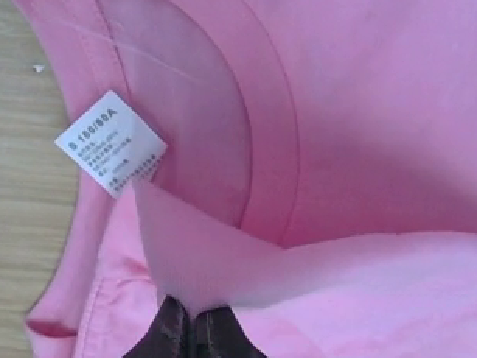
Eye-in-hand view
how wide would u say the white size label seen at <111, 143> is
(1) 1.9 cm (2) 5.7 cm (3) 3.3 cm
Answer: (3) 3.3 cm
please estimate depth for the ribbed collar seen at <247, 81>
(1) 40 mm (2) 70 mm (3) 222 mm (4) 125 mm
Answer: (3) 222 mm
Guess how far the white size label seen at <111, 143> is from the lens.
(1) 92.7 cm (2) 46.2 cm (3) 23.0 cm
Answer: (3) 23.0 cm
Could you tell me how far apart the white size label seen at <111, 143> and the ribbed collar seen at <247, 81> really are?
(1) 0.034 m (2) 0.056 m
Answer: (2) 0.056 m
